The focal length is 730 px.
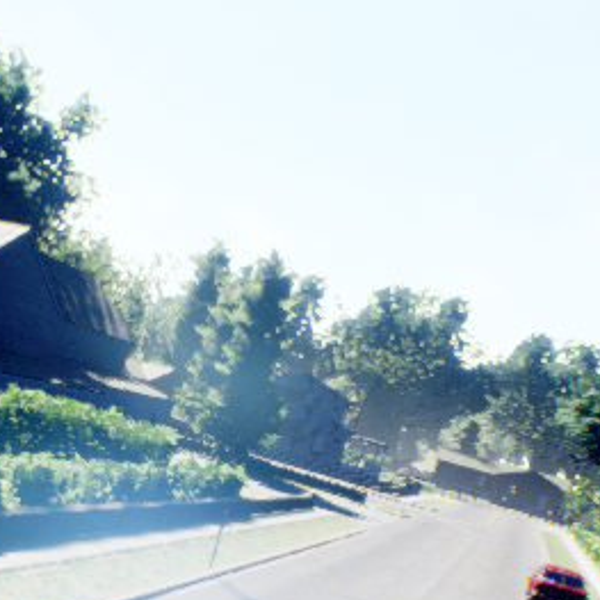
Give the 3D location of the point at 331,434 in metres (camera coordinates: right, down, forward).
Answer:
(3.05, 14.24, 75.71)

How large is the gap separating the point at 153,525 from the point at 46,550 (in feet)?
21.7

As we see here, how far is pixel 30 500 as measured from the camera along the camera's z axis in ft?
53.7

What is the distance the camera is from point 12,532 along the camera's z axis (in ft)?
49.1

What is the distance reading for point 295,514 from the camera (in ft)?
112

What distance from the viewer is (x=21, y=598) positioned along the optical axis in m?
11.6

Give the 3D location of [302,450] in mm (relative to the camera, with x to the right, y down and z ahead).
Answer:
(50, 15889, 75256)

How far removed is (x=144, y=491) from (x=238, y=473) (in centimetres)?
719

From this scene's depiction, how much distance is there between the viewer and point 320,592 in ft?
64.0

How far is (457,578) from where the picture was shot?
95.7ft

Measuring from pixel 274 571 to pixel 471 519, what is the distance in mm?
50412

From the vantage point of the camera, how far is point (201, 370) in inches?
2872

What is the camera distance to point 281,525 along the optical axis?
95.5 ft

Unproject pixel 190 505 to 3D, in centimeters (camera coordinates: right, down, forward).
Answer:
(-373, 700, 2377)

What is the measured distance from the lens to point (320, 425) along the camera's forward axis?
75778mm

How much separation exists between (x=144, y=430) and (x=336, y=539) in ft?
34.0
